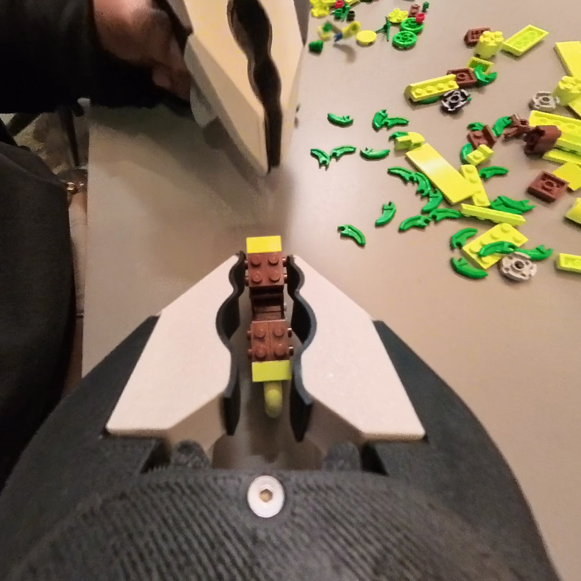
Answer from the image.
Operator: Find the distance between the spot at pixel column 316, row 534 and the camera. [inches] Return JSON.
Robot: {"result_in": 1.8}
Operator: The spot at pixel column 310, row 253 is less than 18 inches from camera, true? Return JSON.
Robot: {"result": true}
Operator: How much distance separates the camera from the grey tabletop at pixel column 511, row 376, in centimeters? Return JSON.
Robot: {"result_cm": 15.6}
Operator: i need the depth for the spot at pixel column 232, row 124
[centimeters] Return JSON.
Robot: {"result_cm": 14.0}
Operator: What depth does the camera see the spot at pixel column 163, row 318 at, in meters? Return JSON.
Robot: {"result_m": 0.091}
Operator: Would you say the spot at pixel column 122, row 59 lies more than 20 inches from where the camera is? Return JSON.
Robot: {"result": false}
